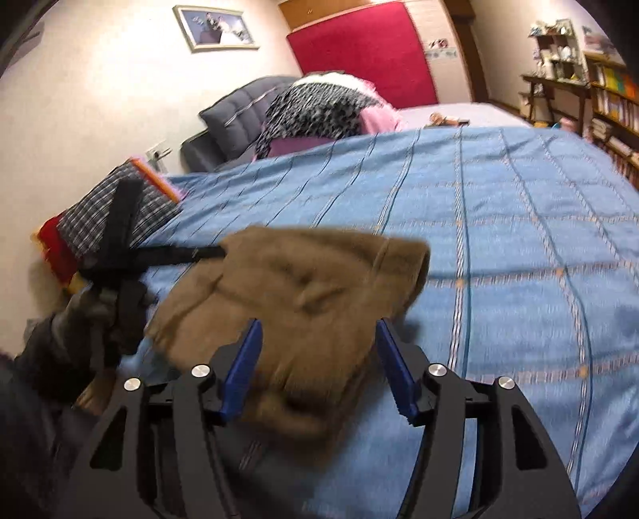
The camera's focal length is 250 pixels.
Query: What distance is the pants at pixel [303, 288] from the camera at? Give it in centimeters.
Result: 21.3 cm
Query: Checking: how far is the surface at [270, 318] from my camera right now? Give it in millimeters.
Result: 196 mm
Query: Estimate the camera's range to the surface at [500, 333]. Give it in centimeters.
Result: 16.8 cm
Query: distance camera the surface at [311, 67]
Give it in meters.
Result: 2.787 m
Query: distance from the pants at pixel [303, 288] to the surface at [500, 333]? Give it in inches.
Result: 7.4 in
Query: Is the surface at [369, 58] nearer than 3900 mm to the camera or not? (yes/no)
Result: yes
